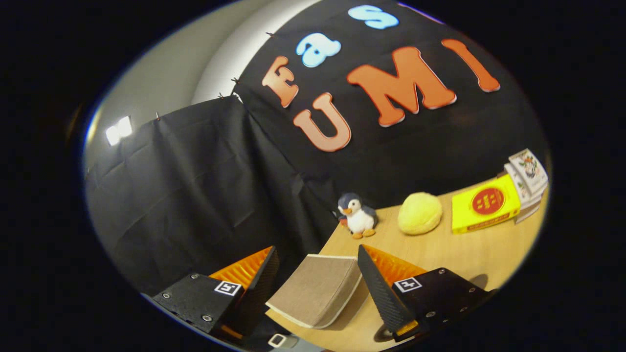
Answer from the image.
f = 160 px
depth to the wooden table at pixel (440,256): 0.330 metres
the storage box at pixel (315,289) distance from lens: 0.309 metres
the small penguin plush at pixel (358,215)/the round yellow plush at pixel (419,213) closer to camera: The round yellow plush
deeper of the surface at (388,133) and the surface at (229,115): The surface at (229,115)
